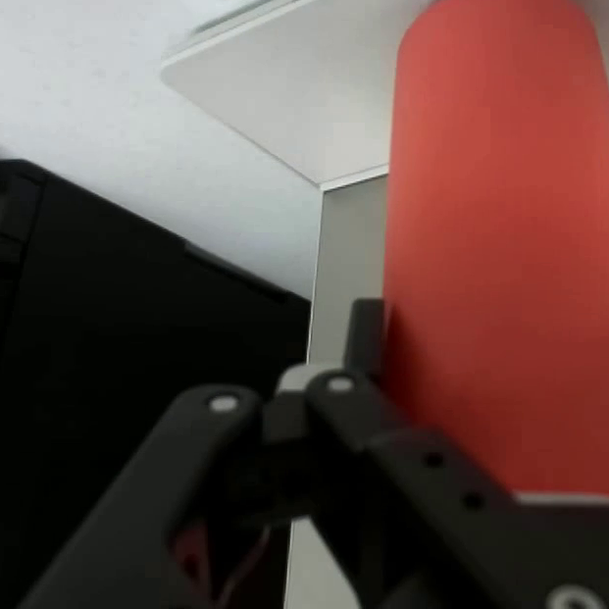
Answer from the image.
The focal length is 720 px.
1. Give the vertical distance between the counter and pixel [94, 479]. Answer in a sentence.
Its height is 14.2 centimeters.
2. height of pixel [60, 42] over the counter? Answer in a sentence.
It's 0.0 centimeters up.
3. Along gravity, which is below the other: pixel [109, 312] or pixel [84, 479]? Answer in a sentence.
Pixel [109, 312] is lower.
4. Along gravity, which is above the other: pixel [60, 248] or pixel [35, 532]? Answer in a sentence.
Pixel [35, 532] is higher.
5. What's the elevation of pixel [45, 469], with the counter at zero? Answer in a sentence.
Its height is 14.1 centimeters.
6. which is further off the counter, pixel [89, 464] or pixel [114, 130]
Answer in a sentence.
Pixel [89, 464] is higher.
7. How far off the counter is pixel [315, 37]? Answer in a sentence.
Its height is 2.2 centimeters.
